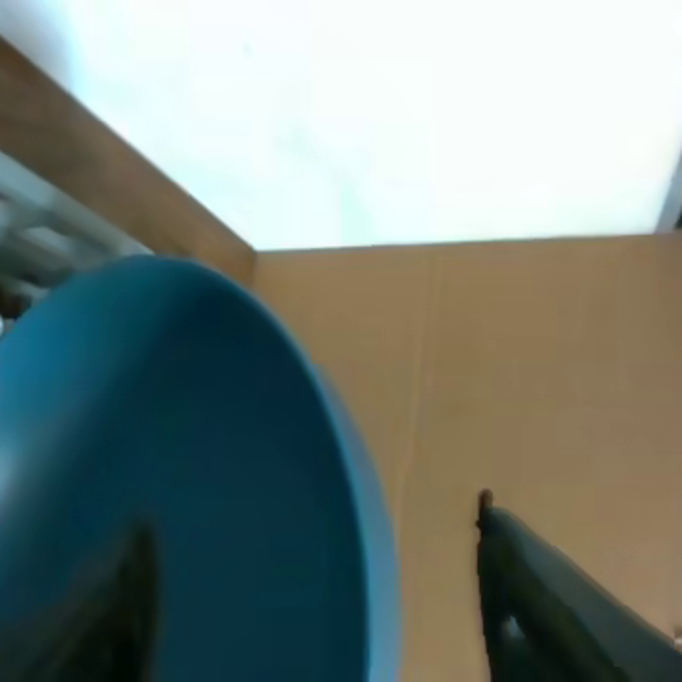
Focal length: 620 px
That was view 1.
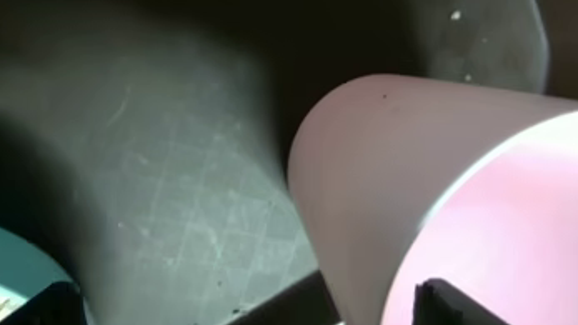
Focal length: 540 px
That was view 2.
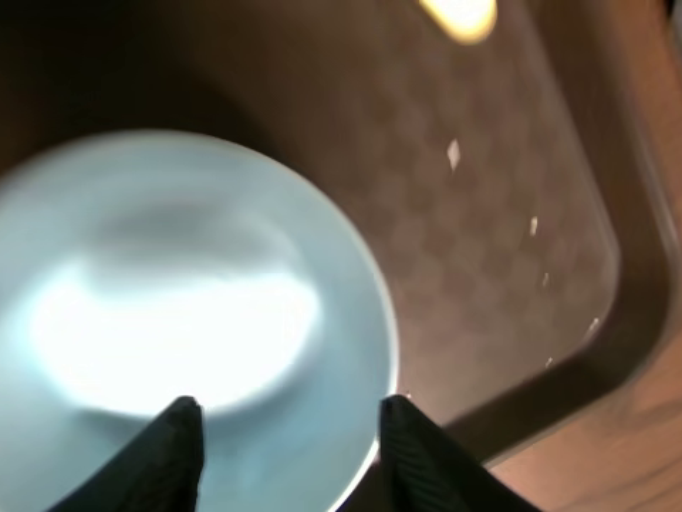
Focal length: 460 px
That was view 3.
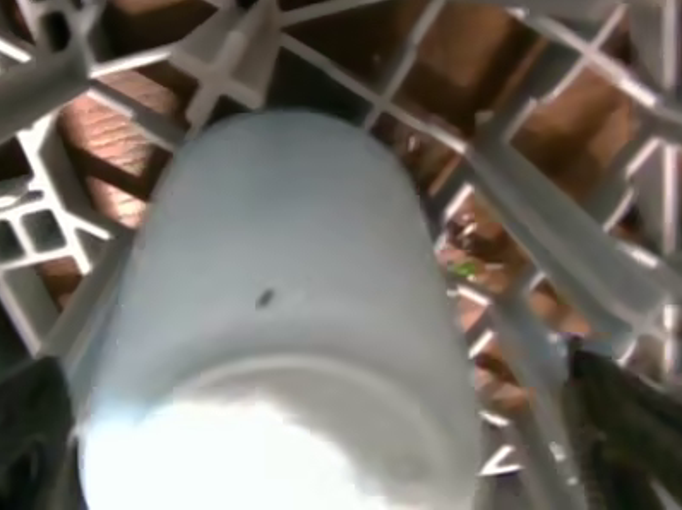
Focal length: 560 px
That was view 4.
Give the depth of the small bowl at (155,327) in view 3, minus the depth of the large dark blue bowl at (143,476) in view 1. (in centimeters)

-6.6

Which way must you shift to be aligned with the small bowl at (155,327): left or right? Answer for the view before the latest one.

left

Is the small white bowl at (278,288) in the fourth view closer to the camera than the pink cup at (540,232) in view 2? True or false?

True.

